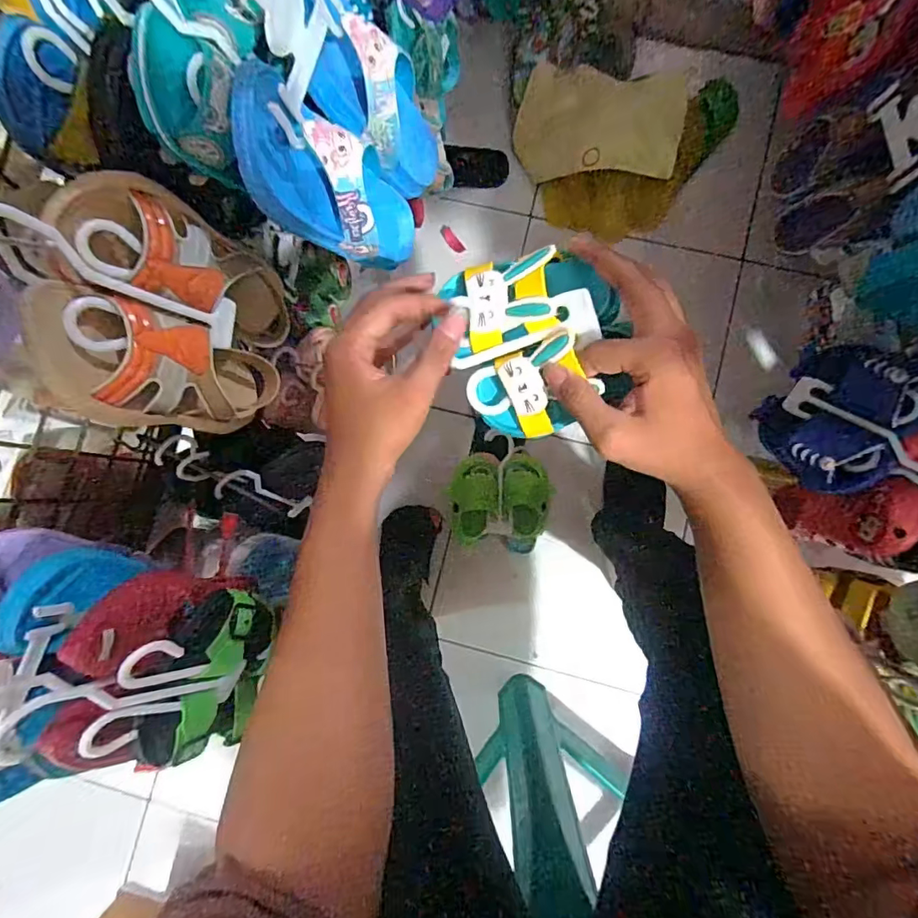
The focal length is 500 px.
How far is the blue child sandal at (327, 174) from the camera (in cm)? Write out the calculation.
Opposite edges: (229, 101), (409, 258)
True size ≈ 18.8 cm
Size in the image = √((409 − 229)² + (258 − 101)²) = 239 px
Distance = focal length × true size ÷ size in the image = 500 × 18.8 ÷ 239 = 39.3 cm
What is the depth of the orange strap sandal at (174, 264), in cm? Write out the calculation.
Opposite edges: (47, 202), (290, 327)
True size ≈ 21.3 cm
Size in the image = √((290 − 47)² + (327 − 202)²) = 273 px
Distance = focal length × true size ÷ size in the image = 500 × 21.3 ÷ 273 = 39.0 cm
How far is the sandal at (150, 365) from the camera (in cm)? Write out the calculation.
Opposite edges: (21, 321), (277, 393)
True size ≈ 21.0 cm
Size in the image = √((277 − 21)² + (393 − 321)²) = 266 px
Distance = focal length × true size ÷ size in the image = 500 × 21.0 ÷ 266 = 39.5 cm
